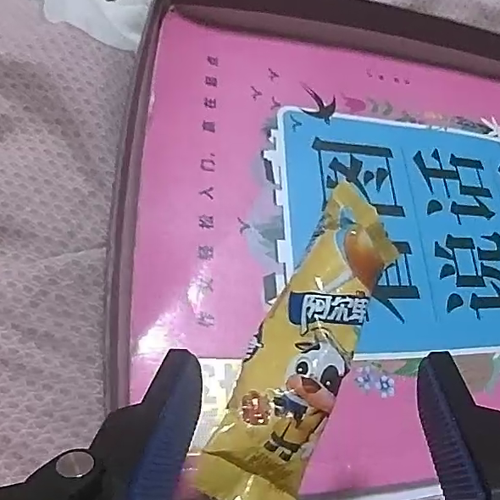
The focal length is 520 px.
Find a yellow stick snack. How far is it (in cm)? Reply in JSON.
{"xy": [251, 463], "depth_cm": 12.8}
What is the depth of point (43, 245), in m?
0.166
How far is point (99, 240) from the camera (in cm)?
17.4
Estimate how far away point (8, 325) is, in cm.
14.9
